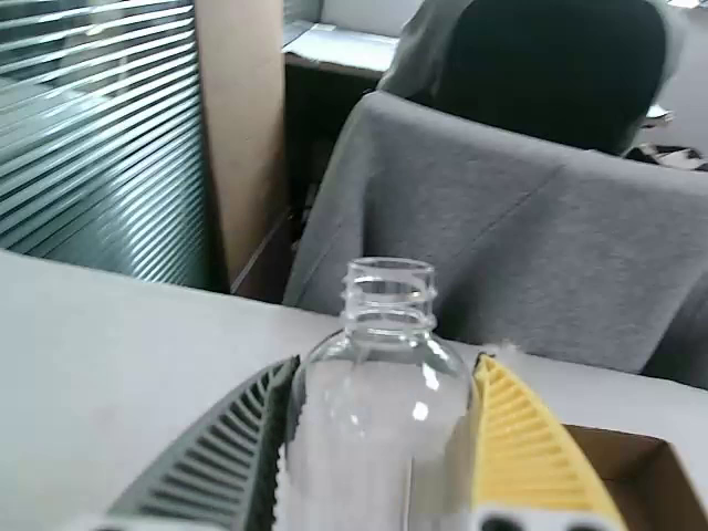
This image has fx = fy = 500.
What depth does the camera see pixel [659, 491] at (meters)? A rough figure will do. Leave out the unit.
0.37

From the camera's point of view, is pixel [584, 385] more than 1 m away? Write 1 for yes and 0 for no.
0

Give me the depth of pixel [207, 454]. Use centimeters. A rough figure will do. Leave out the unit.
9

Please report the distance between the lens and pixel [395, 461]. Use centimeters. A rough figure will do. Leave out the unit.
10

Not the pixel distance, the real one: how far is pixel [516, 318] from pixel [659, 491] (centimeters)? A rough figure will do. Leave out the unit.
20

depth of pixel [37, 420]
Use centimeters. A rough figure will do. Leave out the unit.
39

